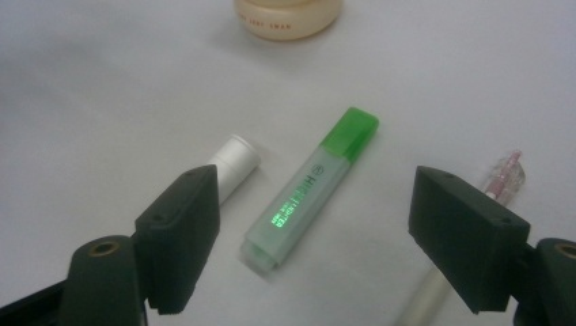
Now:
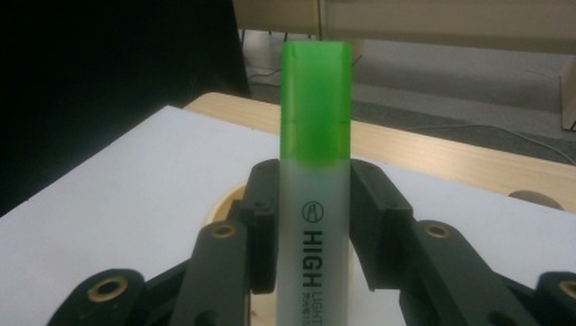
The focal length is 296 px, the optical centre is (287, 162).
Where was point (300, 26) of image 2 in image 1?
out of view
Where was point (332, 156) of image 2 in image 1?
moved
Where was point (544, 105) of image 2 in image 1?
out of view
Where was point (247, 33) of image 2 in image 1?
out of view
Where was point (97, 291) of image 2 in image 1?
on the gripper
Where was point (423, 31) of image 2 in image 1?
out of view
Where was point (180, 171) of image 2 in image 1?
out of view
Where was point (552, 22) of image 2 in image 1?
out of view
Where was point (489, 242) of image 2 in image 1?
out of view
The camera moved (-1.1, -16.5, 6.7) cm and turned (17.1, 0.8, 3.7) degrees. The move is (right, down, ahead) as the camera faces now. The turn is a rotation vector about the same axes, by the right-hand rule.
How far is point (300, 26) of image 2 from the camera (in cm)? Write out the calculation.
Match in image 1: out of view, so can't triangulate
Estimated depth ≈ 168.3 cm
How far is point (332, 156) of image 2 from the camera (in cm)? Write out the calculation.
Match in image 1: it moved, so can't triangulate
Estimated depth ≈ 8.1 cm
